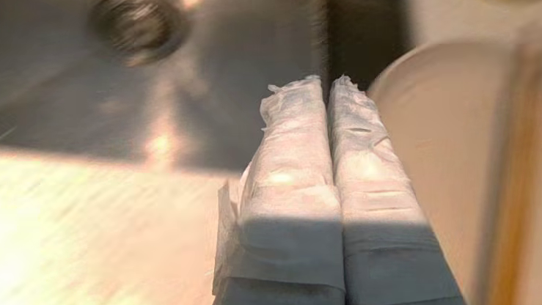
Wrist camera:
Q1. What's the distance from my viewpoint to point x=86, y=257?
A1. Roughly 0.242 meters.

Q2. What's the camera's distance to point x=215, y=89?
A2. Roughly 0.565 meters.

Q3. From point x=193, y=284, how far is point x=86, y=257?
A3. Roughly 0.055 meters.

